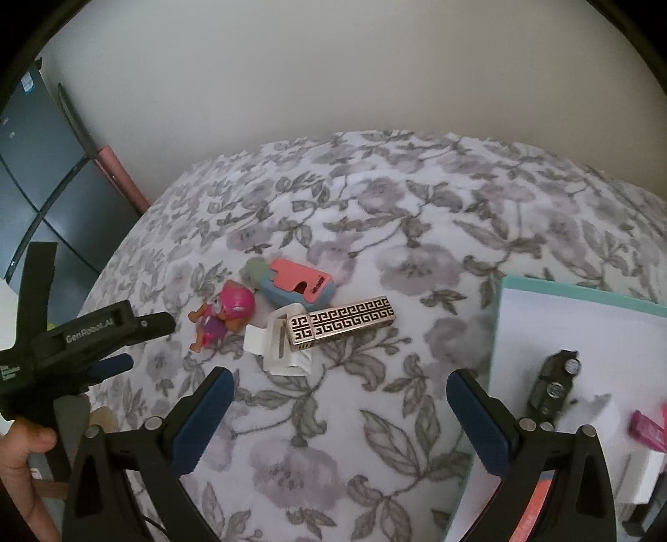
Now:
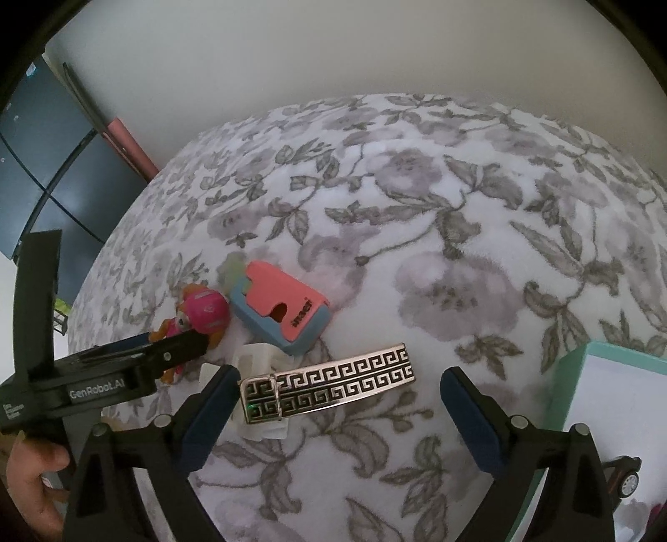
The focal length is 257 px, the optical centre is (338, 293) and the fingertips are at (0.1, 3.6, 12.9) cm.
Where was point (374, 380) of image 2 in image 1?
[370, 315]
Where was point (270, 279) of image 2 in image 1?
[292, 268]
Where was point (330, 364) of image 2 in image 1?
[341, 307]
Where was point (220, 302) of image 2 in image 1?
[247, 292]
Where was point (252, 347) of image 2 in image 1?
[284, 308]
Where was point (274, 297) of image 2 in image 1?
[296, 278]
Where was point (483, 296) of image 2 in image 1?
[435, 267]
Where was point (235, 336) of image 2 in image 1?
[263, 313]
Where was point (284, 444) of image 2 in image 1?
[309, 379]
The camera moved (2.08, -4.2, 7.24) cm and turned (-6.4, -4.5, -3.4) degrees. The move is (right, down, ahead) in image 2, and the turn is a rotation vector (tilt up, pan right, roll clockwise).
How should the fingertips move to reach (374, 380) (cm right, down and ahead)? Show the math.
Same point in image 1: (370, 315)
Lens distortion: small
Corrected for the turn = (370, 315) rotated by (6.4, 4.5, 3.4) degrees = (390, 289)
Disparity in y = 289 - 380 = -91 px
Pixels from centre = 289 - 293 = -4 px
Depth = (focal length * move down - pixels from centre * move ahead) / disparity = (257 * (-4.2) - (-4) * 7.24) / (-91) = (-1079.4 - (-28.96)) / (-91) = -1050.44 / (-91) = 11.5 cm
Right of the camera = (x - centre x) * depth / focal length = (374 - 338) * 11.5 / 257 = 1.6 cm
Down from the camera = (y - centre y) * depth / focal length = (380 - 293) * 11.5 / 257 = 3.9 cm
Offset = (right, down, depth) - fingertips = (1.6, 3.9, 11.5) - (0.1, 3.6, 12.9) = (1.5, 0.3, -1.4) cm
Would closing now pinch that exact spot? yes
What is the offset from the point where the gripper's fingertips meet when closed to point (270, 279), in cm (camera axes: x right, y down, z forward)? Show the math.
Same point in image 1: (292, 268)
Lens distortion: small
Corrected for the turn = (292, 268) rotated by (6.4, 4.5, 3.4) degrees = (314, 237)
Disparity in x = 314 - 270 = 44 px
Pixels from centre = 314 - 338 = -24 px
Depth = (focal length * move right - pixels from centre * move ahead) / disparity = (257 * 2.08 - (-24) * 7.24) / 44 = (534.56 - (-173.76)) / 44 = 708.32 / 44 = 16.1 cm
Right of the camera = (x - centre x) * depth / focal length = (270 - 338) * 16.1 / 257 = -4.3 cm
Down from the camera = (y - centre y) * depth / focal length = (279 - 293) * 16.1 / 257 = -0.9 cm
Offset = (right, down, depth) - fingertips = (-4.3, -0.9, 16.1) - (0.1, 3.6, 12.9) = (-4.4, -4.5, 3.2) cm
Would closing now pinch that exact spot? no
